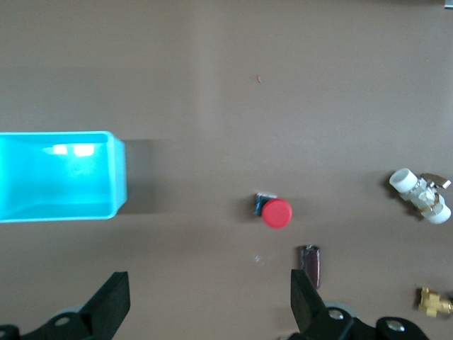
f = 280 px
To be level with the red button, the gripper must still advance 0.181 metres.
Measured against the claw, the red button lies right.
